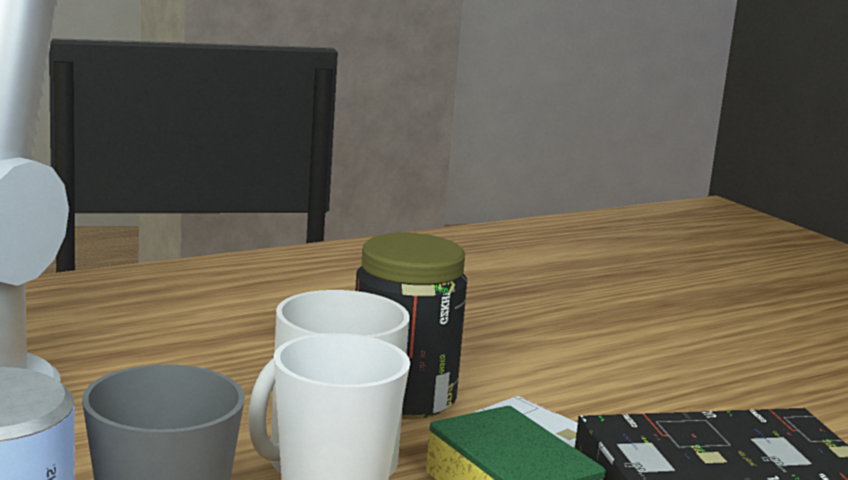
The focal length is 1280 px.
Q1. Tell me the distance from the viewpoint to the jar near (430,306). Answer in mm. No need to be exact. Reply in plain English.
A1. Its depth is about 817 mm.

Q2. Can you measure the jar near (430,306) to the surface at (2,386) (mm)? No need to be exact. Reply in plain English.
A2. The distance is about 300 mm.

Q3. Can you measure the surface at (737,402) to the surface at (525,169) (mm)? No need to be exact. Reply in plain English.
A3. I'd say 3169 mm.

